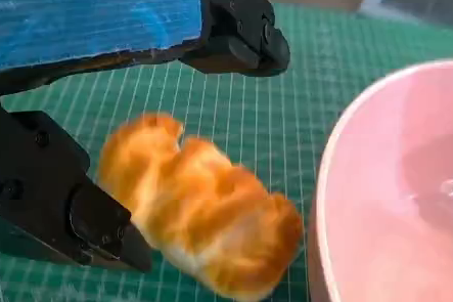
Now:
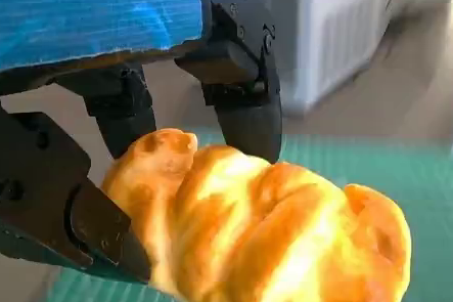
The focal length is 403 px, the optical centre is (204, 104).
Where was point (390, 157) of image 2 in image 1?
[287, 9]
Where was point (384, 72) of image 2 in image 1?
out of view
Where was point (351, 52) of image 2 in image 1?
out of view
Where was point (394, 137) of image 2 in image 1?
out of view
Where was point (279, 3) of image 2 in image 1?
out of view
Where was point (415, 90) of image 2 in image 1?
out of view
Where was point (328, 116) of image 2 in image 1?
out of view
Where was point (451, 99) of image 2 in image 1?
out of view
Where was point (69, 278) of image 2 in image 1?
out of view
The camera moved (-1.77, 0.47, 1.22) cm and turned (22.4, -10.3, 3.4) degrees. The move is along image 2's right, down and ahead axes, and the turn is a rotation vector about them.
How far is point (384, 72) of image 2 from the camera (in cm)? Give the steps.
Match in image 1: out of view, so can't triangulate
Depth ≈ 172.2 cm
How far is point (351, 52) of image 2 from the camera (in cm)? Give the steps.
Match in image 1: out of view, so can't triangulate
Depth ≈ 168.6 cm
